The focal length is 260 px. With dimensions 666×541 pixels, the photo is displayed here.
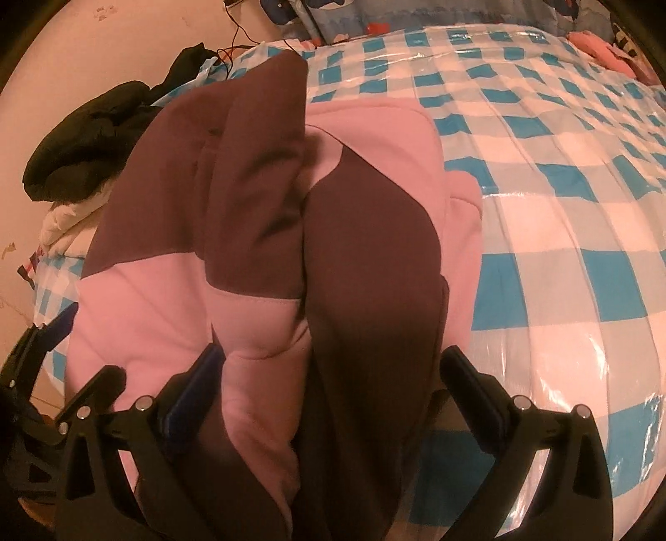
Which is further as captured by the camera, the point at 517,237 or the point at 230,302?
the point at 517,237

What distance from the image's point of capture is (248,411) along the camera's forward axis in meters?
0.08

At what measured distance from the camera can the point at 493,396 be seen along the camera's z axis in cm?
6.7

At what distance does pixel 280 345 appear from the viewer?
0.09 meters

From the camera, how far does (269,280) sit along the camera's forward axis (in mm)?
91

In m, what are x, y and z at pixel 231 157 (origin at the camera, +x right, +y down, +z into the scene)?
(-0.040, -0.048, 0.088)

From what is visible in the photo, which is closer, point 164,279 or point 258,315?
point 258,315

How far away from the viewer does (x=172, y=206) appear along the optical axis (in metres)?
0.12

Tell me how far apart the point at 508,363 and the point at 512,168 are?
18.8 cm

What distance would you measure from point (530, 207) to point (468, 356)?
0.463ft

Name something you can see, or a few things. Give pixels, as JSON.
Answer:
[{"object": "sweatshirt", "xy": [354, 258]}]

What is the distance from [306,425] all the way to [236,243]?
7.6cm

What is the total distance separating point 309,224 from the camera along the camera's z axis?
0.331 ft

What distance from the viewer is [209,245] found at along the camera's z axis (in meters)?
0.09

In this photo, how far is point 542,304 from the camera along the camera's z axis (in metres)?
0.12

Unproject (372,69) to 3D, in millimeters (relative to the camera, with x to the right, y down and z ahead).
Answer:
(89, -475, 435)

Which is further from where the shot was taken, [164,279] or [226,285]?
[164,279]

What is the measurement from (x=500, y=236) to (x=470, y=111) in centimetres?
23.6
